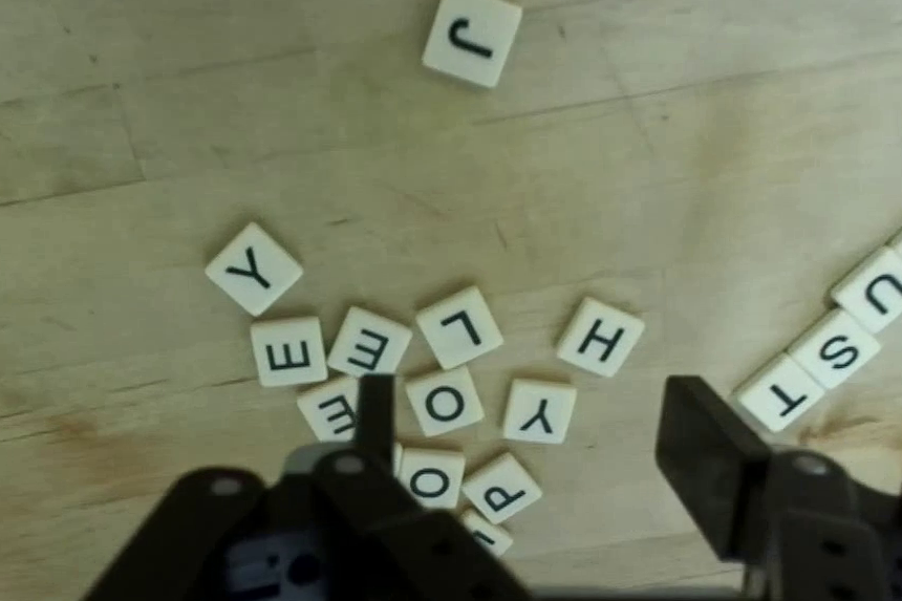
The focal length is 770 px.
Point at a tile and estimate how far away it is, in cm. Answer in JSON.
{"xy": [252, 270], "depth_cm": 20.2}
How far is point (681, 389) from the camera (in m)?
0.157
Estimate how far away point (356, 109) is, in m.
0.189
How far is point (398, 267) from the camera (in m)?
0.207
